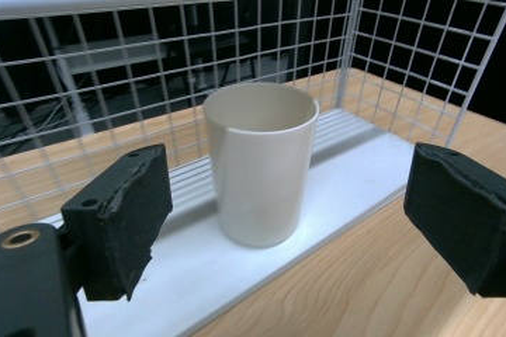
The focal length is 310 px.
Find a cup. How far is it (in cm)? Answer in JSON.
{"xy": [260, 115], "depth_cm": 23.6}
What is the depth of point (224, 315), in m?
0.20
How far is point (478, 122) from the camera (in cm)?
45.6
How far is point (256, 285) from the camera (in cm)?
21.5
